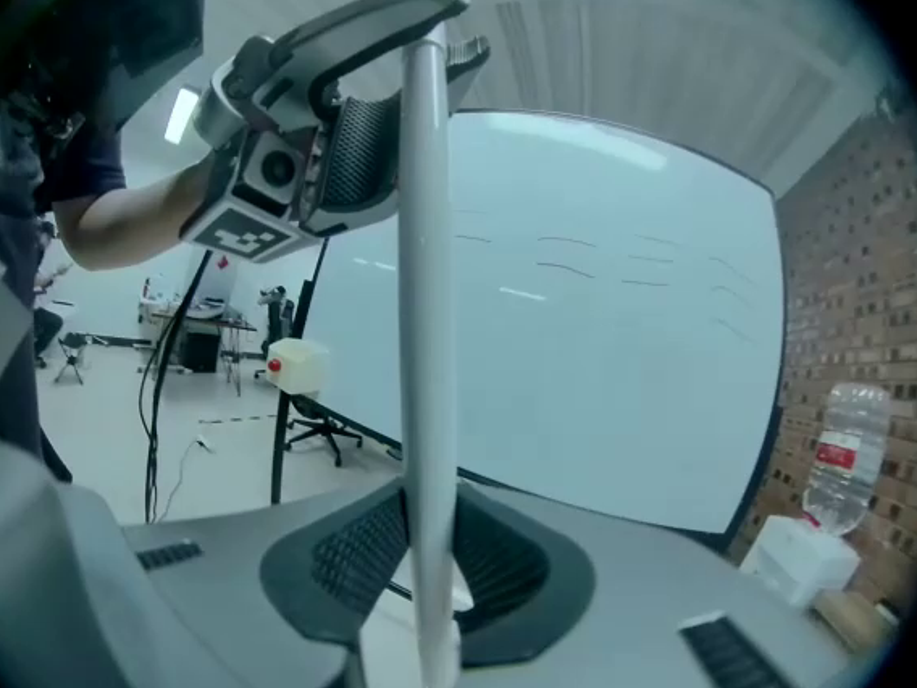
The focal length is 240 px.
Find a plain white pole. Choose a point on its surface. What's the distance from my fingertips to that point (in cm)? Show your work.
Where the fingertips would meet: at (417, 468), depth ≈ 10.7 cm
Plain white pole: at (425, 349), depth ≈ 8.2 cm
Ahead = object depth - fingertip depth = 8.2 - 10.7 = -2.5 cm
Right of the fingertips ≈ 0.4 cm
Down from the fingertips ≈ -5.5 cm
Total distance = √(ahead² + right² + down²) = √((-2.5)² + 0.4² + (-5.5)²) = 6.1 cm
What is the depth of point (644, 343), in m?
0.384
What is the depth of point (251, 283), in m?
2.879
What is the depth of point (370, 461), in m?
1.808
